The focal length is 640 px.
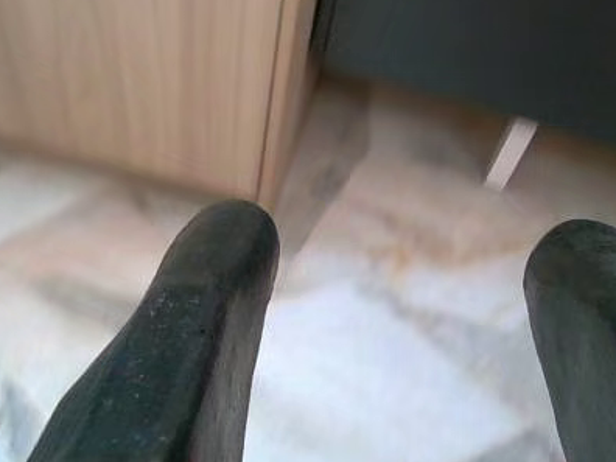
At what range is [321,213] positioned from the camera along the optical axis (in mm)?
1040

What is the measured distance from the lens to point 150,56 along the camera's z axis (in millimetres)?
764

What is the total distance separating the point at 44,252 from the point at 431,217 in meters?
0.607

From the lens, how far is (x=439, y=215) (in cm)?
108.3

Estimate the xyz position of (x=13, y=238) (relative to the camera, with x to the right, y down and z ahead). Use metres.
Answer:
(-0.415, 0.010, 0.915)

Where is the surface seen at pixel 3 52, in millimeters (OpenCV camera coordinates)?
(-377, -223, 803)

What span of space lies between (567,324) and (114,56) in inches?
30.39

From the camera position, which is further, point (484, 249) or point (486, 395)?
point (484, 249)

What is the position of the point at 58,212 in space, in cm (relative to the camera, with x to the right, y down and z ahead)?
(-36.8, -2.8, 95.4)

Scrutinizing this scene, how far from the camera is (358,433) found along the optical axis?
81.5 cm

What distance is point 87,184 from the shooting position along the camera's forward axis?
996mm

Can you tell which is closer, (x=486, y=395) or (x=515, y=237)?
(x=486, y=395)

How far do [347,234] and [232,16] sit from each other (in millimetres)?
427

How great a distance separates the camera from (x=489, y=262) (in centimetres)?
103.3

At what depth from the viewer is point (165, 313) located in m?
0.071

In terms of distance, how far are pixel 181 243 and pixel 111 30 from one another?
725 millimetres

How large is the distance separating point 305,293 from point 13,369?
1.283ft

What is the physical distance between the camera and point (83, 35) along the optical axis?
2.493 ft

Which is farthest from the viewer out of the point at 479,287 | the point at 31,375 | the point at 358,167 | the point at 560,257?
the point at 358,167

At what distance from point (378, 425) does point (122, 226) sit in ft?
1.548

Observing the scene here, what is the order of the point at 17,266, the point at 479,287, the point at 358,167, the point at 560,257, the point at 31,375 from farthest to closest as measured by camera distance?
the point at 358,167
the point at 479,287
the point at 17,266
the point at 31,375
the point at 560,257

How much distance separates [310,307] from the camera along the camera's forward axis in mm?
924
